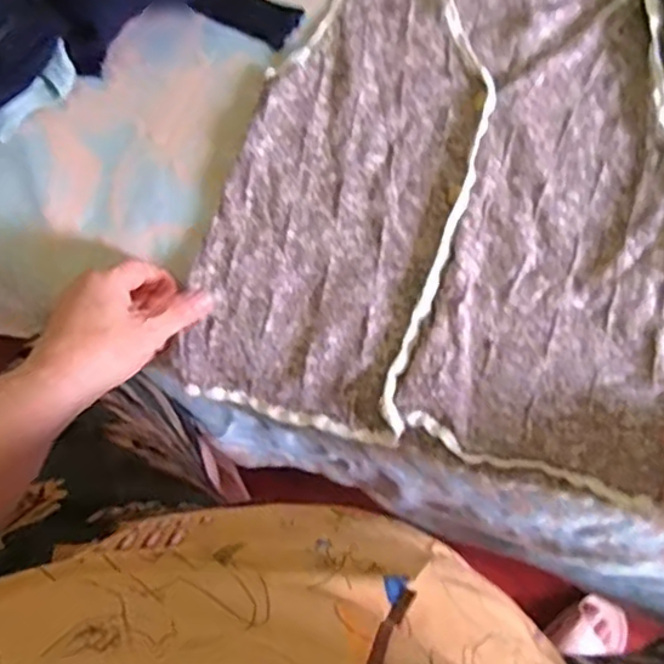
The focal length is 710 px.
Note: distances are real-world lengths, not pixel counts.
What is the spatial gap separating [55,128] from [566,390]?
456 mm

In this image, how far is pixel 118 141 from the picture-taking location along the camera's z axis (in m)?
0.599

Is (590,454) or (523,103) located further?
(523,103)

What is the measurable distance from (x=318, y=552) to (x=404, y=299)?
0.247 m

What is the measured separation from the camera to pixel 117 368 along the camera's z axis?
0.487 metres

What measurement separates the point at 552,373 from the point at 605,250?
4.05 inches

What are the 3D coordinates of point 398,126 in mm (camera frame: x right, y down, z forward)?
(54, -162, 572)

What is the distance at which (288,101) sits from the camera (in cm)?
57.9

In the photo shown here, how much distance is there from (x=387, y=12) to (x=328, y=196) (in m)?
0.171

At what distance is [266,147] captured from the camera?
0.569 meters

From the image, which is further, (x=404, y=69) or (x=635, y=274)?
(x=404, y=69)

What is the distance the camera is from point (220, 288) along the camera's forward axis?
555 millimetres

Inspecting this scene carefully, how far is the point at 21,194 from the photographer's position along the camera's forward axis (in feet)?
1.976

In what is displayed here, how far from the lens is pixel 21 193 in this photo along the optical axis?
603mm

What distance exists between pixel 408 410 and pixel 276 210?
7.27 inches

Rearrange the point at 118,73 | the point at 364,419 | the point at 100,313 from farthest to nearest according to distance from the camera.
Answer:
the point at 118,73 > the point at 364,419 > the point at 100,313

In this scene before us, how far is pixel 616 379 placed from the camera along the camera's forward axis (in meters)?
0.500

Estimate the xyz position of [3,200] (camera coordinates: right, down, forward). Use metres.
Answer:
(-0.266, -0.106, 0.606)

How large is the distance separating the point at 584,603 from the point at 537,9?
802mm

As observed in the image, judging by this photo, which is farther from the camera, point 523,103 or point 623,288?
point 523,103

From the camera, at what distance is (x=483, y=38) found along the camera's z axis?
0.585m

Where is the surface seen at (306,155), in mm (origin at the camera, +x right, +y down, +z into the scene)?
(-19, -138, 570)

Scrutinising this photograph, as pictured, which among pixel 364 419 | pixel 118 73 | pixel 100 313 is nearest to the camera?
pixel 100 313
